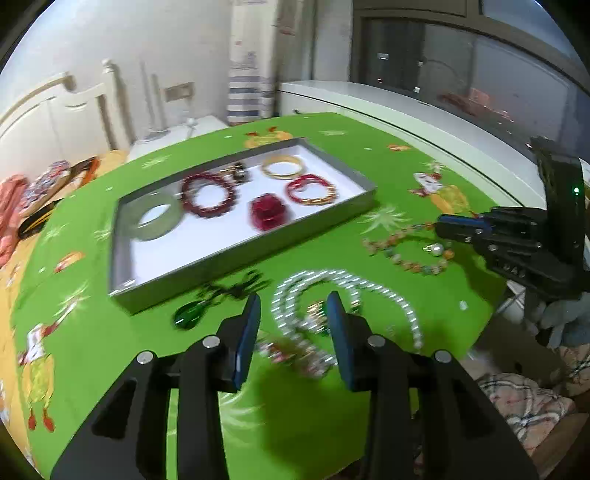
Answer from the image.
distance camera the surface at column 466, row 132
(Unit: m)

Approx. 0.394 m

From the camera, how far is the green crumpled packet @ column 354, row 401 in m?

I can't find the green crumpled packet in this picture.

